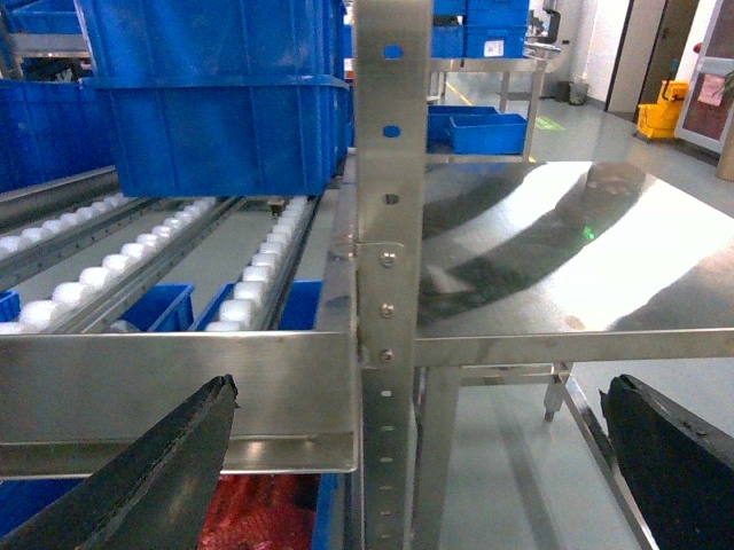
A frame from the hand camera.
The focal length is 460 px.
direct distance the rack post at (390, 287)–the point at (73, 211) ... 0.628 m
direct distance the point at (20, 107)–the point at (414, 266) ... 0.701 m
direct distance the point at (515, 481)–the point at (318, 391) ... 1.134 m
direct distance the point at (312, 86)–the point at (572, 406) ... 1.025 m
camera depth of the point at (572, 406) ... 1.210 m
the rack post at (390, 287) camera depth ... 0.357 m
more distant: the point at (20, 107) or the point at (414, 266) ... The point at (20, 107)
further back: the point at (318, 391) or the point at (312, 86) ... The point at (312, 86)
